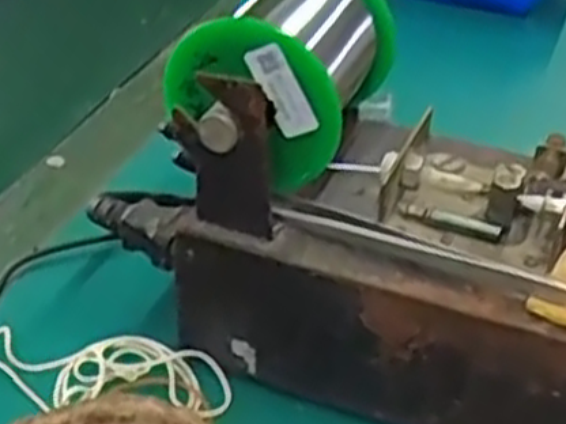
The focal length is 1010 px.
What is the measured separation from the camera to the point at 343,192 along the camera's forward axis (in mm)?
404

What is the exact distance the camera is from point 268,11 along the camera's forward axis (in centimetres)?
43.4

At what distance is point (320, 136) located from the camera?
36.6 centimetres

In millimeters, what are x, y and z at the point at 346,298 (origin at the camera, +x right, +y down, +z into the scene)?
(23, 31, 361)

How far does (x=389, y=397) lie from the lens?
0.380 m

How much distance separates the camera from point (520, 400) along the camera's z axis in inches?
14.00

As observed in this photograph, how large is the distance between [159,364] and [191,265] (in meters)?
0.049

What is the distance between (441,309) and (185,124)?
0.362 feet

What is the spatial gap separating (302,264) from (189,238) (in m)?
0.045

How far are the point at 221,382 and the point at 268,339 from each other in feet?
0.103

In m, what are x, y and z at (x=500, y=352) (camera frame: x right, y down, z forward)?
(0.074, 0.048, 0.347)

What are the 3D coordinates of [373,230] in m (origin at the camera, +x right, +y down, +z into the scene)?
(0.033, 0.007, 0.368)

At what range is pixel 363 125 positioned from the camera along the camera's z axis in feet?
1.451

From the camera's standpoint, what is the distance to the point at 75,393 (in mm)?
390

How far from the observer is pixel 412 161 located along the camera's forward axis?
384mm

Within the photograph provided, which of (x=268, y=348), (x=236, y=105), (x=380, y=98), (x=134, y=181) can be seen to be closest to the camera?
(x=236, y=105)

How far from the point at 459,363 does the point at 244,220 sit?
93 mm

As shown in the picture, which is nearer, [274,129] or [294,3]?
[274,129]

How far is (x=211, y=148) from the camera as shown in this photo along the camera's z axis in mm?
354

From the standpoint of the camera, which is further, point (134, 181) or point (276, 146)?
point (134, 181)

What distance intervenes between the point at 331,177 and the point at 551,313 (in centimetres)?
10.5

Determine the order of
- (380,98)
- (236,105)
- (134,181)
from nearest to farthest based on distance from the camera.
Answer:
(236,105) → (380,98) → (134,181)

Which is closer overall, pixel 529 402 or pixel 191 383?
pixel 529 402
